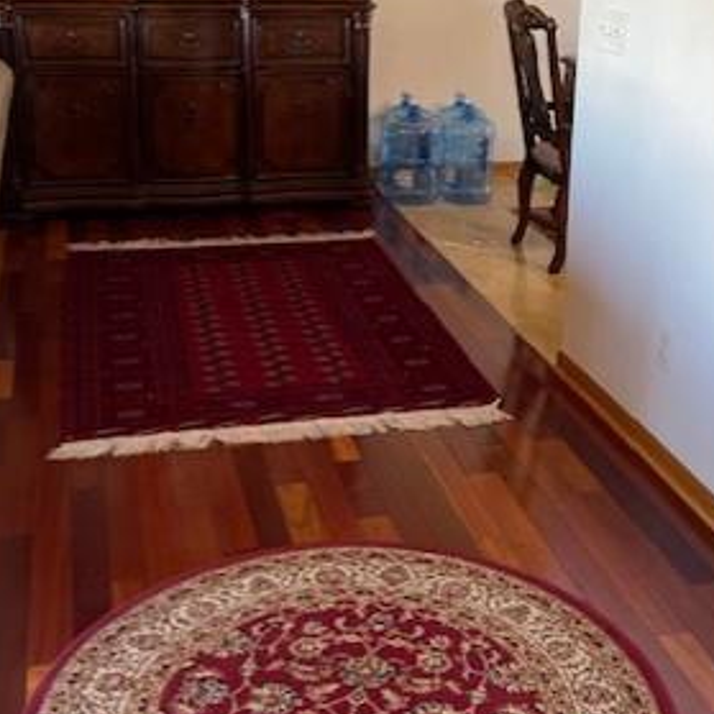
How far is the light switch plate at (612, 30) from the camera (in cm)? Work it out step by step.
Edges: (615, 4), (615, 56)
Physical size ≈ 13.9 cm
Apparent size = 56 − 4 = 52 px
Focal length ≈ 1200 px
Distance = focal length × physical size / apparent size = 1200 × 13.9 / 52 = 320.8 cm
